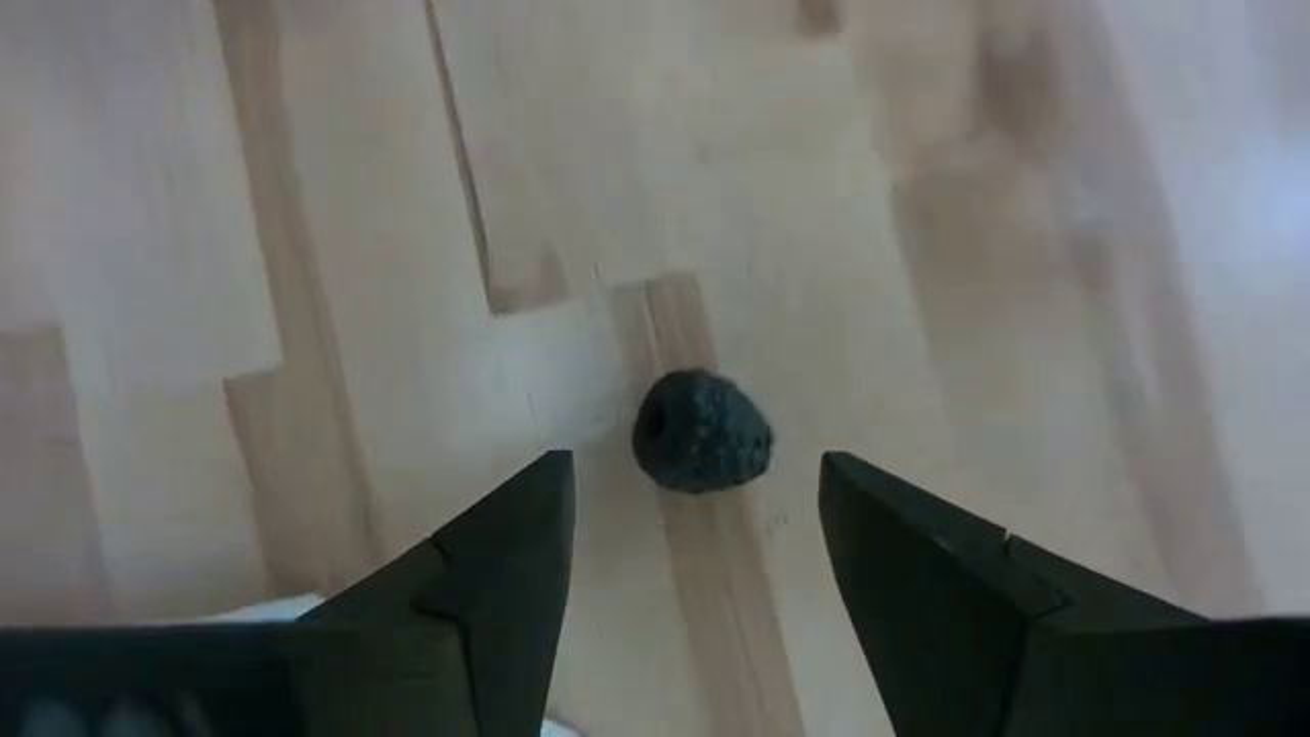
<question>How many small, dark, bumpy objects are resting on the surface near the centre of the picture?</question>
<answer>There is one such object.</answer>
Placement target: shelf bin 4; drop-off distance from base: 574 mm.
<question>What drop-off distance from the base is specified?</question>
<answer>The specified drop-off distance from the base is 574 mm.</answer>
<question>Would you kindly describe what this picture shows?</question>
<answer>The picture shows a small, dark, bumpy, rounded object on a light wooden surface, with two black gripper fingers reaching in from the lower edge.</answer>
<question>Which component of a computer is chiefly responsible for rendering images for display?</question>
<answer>The graphics processing unit</answer>
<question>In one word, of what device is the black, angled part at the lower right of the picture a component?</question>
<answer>Gripper</answer>
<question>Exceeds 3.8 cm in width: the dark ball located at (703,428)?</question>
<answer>no</answer>
